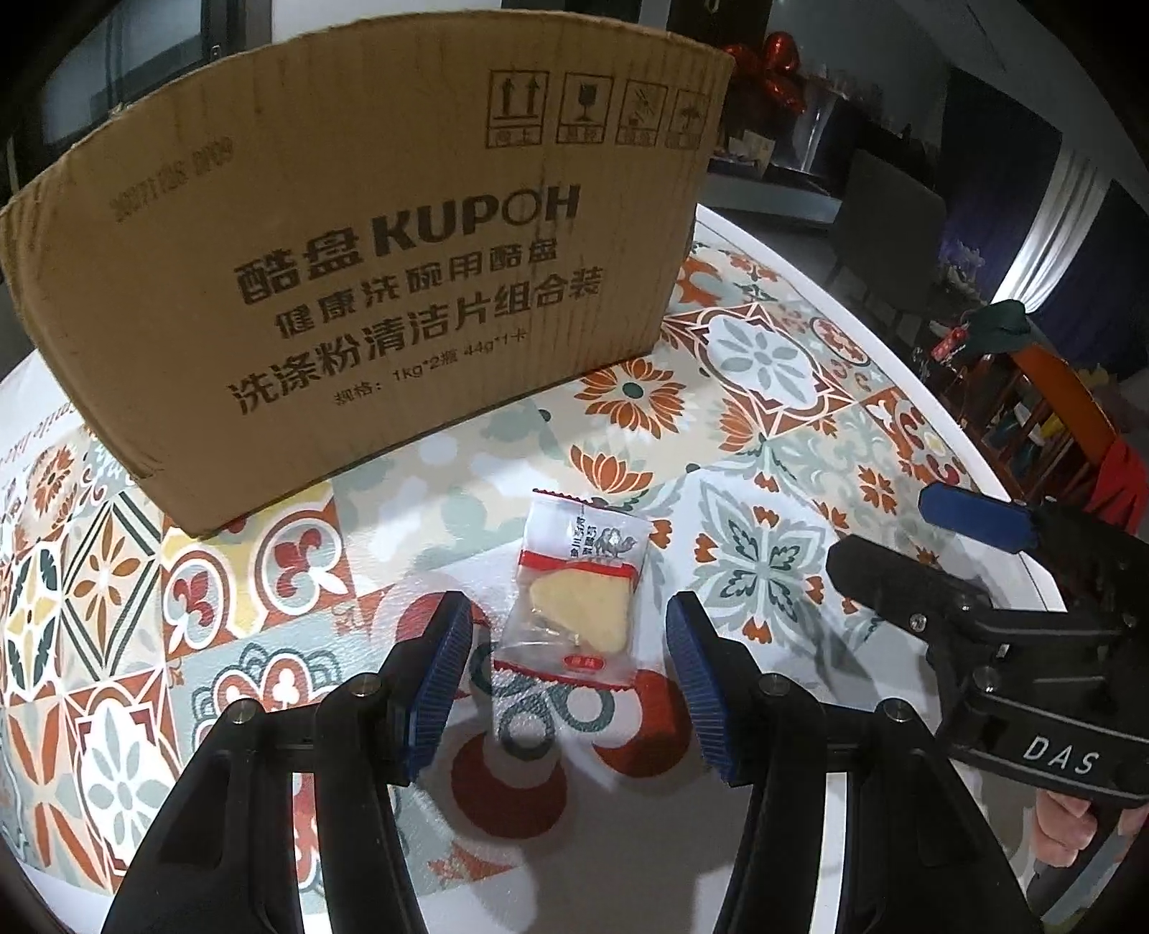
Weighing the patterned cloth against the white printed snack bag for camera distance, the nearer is the white printed snack bag.
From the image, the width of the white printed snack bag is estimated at 1.5 inches.
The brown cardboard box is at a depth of 3.6 inches.
